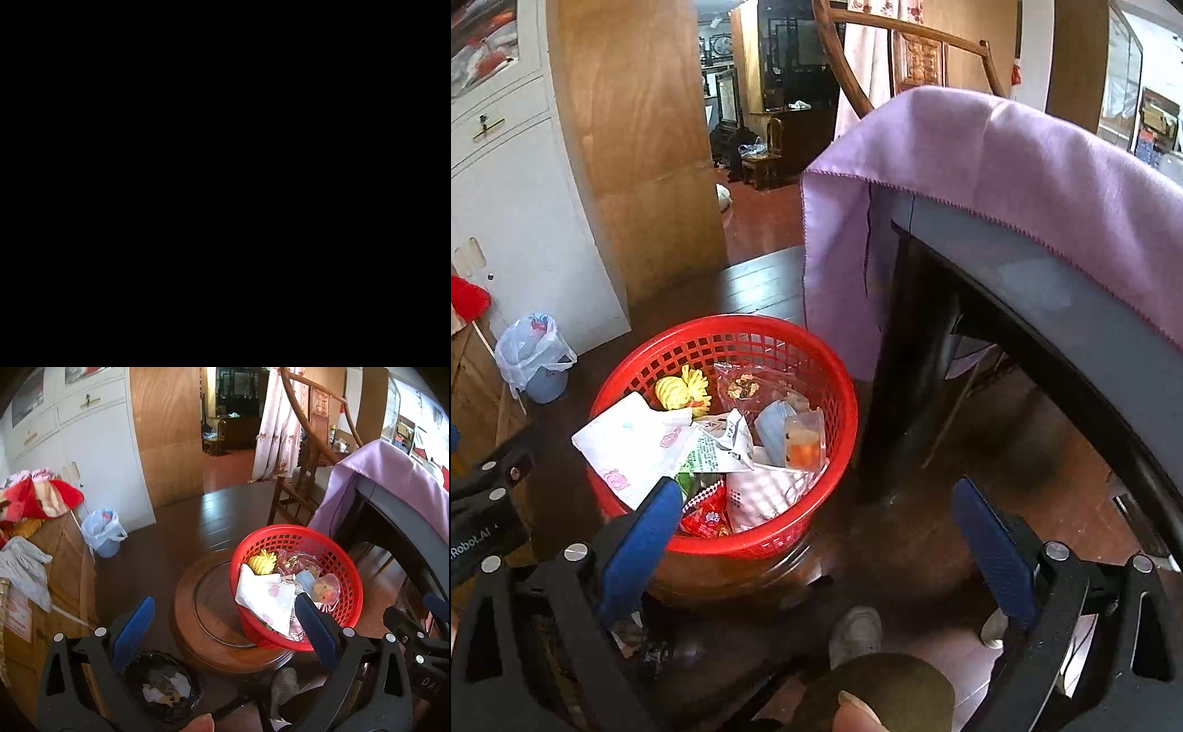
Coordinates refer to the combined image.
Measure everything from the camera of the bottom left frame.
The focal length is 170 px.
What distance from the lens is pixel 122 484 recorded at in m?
0.854

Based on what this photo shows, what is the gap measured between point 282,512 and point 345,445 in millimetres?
1918

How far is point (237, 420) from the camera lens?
2485 millimetres

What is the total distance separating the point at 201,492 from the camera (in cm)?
158.6

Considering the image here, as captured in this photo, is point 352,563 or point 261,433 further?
point 261,433

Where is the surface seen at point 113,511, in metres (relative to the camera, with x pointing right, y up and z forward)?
(-0.663, 0.206, 0.863)

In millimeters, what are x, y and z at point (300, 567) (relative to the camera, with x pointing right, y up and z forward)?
(141, -40, 298)

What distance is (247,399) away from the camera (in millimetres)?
2701

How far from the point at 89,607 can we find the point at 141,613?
82.5cm

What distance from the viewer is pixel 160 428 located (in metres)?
1.013

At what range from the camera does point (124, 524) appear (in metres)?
1.027

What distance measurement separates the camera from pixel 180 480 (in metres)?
1.390

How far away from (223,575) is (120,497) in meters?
0.875

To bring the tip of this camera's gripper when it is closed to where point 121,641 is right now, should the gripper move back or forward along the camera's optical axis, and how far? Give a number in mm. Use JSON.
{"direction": "back", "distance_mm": 68}

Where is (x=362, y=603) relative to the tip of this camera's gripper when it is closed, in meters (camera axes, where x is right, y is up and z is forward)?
(0.200, -0.048, 0.052)

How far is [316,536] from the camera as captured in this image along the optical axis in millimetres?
274

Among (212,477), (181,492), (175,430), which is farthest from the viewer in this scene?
(212,477)

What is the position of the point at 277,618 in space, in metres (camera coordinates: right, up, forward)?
(0.064, -0.087, 0.190)

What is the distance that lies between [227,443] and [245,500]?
1975mm

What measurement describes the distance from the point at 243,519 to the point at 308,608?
117.2 cm

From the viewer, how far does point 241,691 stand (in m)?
0.508

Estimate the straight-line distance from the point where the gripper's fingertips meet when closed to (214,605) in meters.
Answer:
0.266

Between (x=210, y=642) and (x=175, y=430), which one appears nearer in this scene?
(x=210, y=642)

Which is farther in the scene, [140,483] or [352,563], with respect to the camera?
[140,483]

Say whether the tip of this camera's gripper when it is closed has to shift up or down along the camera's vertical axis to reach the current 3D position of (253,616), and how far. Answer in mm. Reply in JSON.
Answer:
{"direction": "down", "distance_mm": 44}

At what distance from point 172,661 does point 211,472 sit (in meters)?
2.064

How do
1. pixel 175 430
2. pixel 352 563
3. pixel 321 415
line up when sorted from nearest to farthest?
pixel 352 563, pixel 321 415, pixel 175 430
